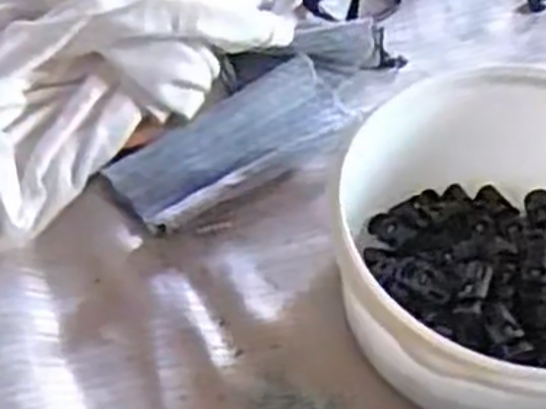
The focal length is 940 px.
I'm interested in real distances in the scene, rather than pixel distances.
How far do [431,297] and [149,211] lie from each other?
15.1 cm

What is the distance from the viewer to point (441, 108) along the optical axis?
45.1 centimetres

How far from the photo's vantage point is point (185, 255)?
0.462 m

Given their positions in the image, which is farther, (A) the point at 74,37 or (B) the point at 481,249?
(A) the point at 74,37

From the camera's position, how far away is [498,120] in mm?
452

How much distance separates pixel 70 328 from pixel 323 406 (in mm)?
127

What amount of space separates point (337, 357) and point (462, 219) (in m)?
0.096

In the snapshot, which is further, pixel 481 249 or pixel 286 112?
pixel 286 112

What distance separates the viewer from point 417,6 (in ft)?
1.952

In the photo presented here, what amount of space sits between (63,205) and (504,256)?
21.9 centimetres

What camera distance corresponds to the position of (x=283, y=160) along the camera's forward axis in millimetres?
492

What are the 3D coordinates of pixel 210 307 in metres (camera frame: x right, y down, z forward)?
(-0.030, 0.049, 0.446)

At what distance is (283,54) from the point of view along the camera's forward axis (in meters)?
0.519

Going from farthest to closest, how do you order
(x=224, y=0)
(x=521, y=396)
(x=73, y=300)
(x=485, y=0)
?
(x=485, y=0) > (x=224, y=0) > (x=73, y=300) > (x=521, y=396)

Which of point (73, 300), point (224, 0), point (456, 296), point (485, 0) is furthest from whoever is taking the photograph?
point (485, 0)

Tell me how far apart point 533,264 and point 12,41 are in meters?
0.292

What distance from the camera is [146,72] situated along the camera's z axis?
1.607ft

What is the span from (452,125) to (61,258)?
7.91 inches

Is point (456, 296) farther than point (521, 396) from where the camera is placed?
Yes

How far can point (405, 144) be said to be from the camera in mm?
453

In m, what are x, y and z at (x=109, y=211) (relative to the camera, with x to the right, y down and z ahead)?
(-0.083, 0.004, 0.479)

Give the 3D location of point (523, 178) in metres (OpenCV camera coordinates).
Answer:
(0.125, -0.013, 0.474)

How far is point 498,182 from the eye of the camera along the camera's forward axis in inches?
18.83
